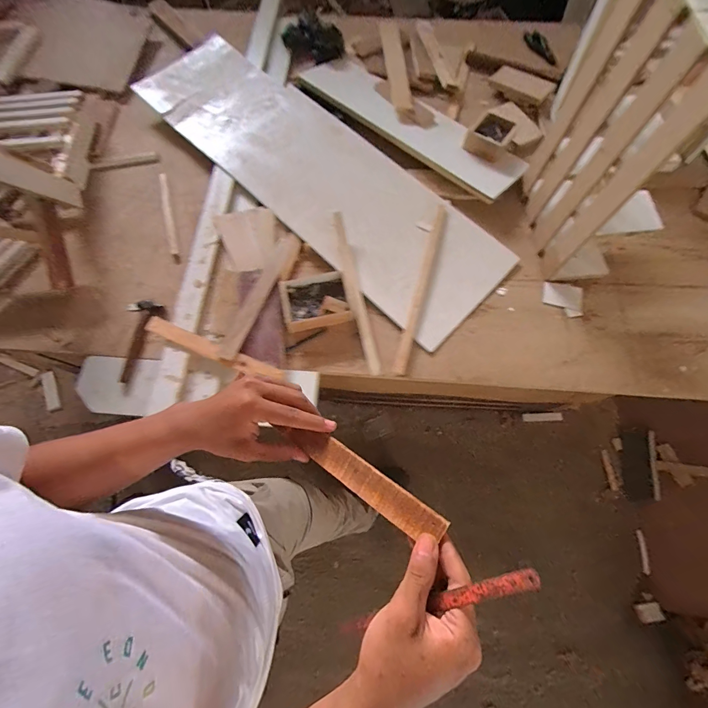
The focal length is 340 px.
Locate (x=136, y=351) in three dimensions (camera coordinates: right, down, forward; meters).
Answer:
(-0.475, -0.005, 0.742)

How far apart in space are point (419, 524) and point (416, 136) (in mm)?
918

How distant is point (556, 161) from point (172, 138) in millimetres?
956

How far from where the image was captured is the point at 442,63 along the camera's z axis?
37.17 inches

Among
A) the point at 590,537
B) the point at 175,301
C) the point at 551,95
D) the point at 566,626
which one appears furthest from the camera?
the point at 590,537

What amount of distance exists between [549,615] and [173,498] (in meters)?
1.374

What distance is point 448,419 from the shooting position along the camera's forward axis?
54.98 inches

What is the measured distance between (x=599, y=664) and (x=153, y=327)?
1.702 meters

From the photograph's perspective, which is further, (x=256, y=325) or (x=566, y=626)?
(x=566, y=626)

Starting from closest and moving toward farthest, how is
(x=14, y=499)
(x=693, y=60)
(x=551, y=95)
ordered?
(x=14, y=499), (x=693, y=60), (x=551, y=95)

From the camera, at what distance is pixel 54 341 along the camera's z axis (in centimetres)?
75.1

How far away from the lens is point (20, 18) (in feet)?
3.284

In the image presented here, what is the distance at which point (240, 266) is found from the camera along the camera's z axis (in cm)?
76.5

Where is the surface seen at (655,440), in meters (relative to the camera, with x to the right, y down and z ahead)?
(1.140, 0.327, 1.283)

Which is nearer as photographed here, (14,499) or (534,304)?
(14,499)

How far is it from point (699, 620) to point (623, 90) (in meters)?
1.573

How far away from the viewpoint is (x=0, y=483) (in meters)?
0.240

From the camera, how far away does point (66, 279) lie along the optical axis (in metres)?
0.773

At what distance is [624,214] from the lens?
26.14 inches

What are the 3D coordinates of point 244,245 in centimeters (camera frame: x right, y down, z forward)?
(-25.0, -24.7, 77.2)

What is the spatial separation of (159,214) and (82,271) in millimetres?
232

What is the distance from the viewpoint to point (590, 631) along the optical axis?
1.146 metres

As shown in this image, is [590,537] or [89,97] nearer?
[89,97]
